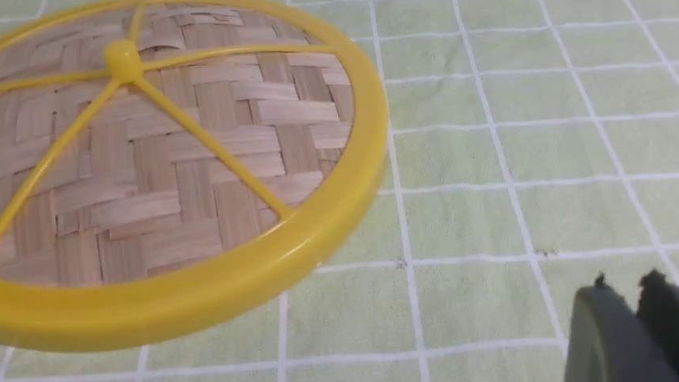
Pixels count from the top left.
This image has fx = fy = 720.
What's the range from the camera to pixel x=164, y=224? Use centimetres.
26.9
What is the distance between pixel x=631, y=246 and pixel x=371, y=304, measured point to point? Use centimetres.
10.4
What's the depth of pixel x=70, y=292 in this frame? Use centimetres.
25.4
Quick check: how far is pixel x=164, y=224 from pixel x=260, y=289? Use centimetres.
4.3
I want to know how far pixel x=543, y=381 is from the camera. Use centimetres.
24.7
